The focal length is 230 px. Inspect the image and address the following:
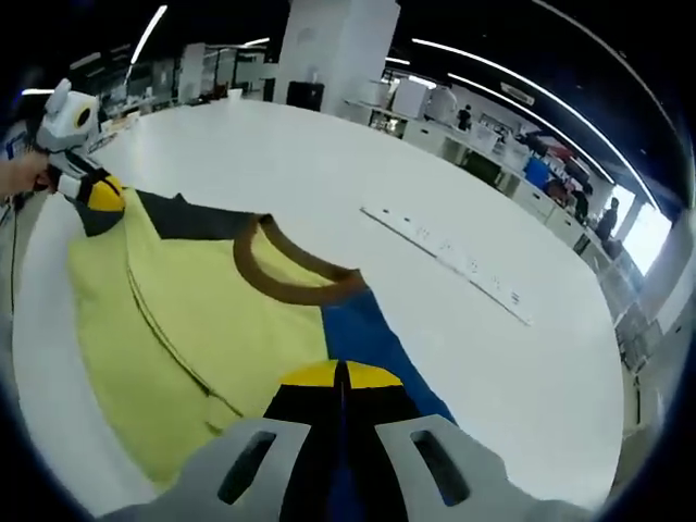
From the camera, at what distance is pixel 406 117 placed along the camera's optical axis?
181.3 centimetres

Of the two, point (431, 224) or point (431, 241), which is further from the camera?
point (431, 224)

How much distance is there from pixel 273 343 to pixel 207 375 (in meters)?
0.057

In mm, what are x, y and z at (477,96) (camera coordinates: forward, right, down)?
(4169, 3613, -4473)

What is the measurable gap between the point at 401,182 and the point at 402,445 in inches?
17.96

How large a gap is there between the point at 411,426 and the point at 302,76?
125.71 inches

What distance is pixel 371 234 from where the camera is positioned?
0.933ft

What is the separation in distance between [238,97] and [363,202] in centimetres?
139.7

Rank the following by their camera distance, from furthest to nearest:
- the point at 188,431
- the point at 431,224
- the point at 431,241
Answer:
the point at 431,224
the point at 431,241
the point at 188,431

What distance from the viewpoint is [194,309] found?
0.517 ft

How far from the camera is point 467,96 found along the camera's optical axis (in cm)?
434.3

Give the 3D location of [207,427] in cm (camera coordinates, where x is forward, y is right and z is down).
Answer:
(9.6, -8.4, 10.3)

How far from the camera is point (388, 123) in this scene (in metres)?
2.885

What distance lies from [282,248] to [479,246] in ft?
0.990

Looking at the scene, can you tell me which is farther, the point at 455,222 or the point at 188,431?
the point at 455,222

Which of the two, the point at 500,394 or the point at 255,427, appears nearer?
the point at 255,427

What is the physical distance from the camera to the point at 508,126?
13.552 ft

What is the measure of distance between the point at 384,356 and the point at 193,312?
15.8 centimetres

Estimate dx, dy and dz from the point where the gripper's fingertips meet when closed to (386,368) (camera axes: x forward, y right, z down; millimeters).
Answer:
(33, 22, 25)

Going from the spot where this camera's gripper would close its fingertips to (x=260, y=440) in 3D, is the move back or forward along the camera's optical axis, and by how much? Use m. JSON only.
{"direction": "back", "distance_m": 0.073}

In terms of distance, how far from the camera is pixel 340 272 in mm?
217

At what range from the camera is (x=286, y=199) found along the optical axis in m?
0.304

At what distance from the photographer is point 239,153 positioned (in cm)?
40.2

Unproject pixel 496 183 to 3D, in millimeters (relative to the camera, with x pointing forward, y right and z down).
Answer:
(2330, 1943, -1009)

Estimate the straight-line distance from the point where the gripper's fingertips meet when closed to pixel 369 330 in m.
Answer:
0.055

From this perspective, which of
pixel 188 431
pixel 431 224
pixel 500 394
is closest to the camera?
pixel 188 431

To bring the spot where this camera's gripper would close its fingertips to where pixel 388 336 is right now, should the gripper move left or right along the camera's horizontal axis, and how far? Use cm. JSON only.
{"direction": "right", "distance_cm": 2.6}
